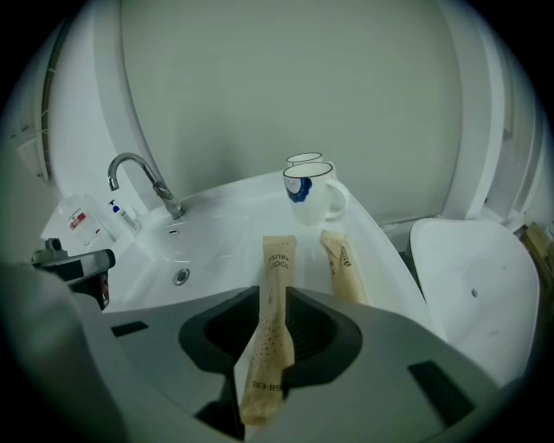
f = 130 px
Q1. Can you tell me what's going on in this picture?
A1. A gripper is reaching over a white sink with a curved metal faucet, white mugs with dark rims and tan paper packets.

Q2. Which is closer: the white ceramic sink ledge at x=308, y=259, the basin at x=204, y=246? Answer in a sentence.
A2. Of the white ceramic sink ledge at x=308, y=259 and the basin at x=204, y=246, nearest the camera position is the white ceramic sink ledge.

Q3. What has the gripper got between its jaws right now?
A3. It is holding a slim tan paper packet with dark printing on it.

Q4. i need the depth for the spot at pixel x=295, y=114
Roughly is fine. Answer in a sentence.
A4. The depth of the spot at pixel x=295, y=114 is 0.36 meters.

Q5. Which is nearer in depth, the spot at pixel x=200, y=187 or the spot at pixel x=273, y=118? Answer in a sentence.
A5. Measured from the camera, the closer of the spot at pixel x=200, y=187 and the spot at pixel x=273, y=118 is the spot at pixel x=273, y=118.

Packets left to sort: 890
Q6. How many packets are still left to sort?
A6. There are 890 packets left to sort.

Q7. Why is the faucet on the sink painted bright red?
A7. The faucet isn't red; it has a shiny silver metal finish.

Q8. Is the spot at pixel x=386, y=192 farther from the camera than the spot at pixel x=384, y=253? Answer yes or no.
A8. Yes.

